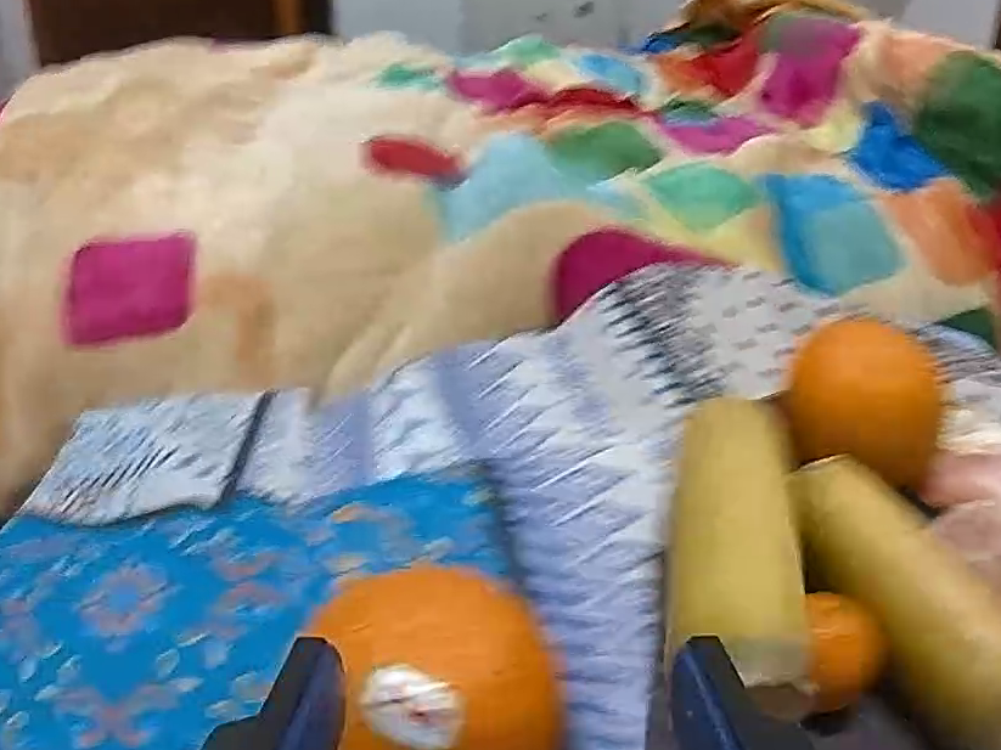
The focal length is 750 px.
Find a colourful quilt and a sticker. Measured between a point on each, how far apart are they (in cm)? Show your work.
Colourful quilt: at (159, 220), depth ≈ 45.5 cm
Sticker: at (410, 709), depth ≈ 14.5 cm
Offset in the image plane ≈ 31.0 cm
Depth offset = 45.5 - 14.5 = 31.0 cm
Straight-line distance = √(offset in the image plane² + depth offset²) = √(31.0² + 31.0²) = 43.8 cm
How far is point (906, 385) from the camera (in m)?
0.23
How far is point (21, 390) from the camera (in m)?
0.42
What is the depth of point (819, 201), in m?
0.55
